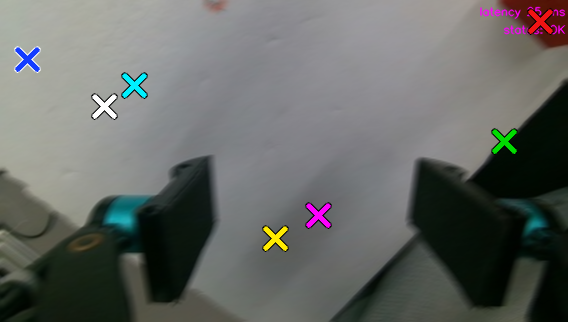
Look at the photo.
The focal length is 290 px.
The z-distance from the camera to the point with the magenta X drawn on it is 15.0 cm.
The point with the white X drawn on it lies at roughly 14.7 cm from the camera.
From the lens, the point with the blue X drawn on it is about 14.5 cm away.
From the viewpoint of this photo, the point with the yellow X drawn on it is 15.3 cm away.
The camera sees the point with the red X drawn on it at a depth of 12.0 cm.
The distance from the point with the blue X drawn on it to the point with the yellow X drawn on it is 15.5 cm.
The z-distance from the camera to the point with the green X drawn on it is 13.9 cm.
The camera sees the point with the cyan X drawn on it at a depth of 14.4 cm.
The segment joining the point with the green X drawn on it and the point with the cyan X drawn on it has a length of 18.3 cm.
